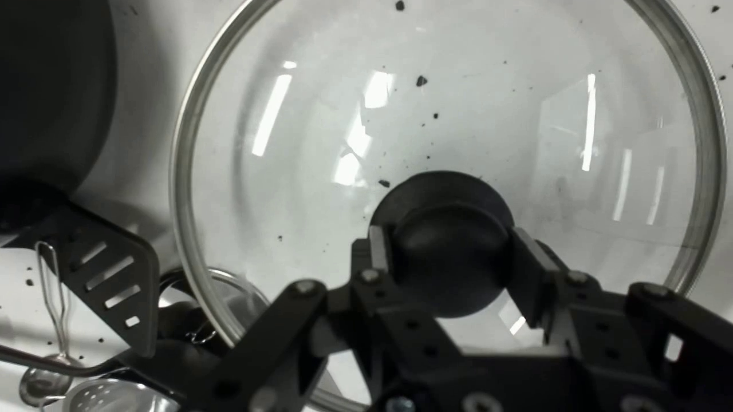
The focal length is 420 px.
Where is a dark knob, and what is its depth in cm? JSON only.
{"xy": [452, 280], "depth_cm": 15.2}
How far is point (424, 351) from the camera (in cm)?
8.8
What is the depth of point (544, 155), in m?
0.232
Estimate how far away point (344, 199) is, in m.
0.253
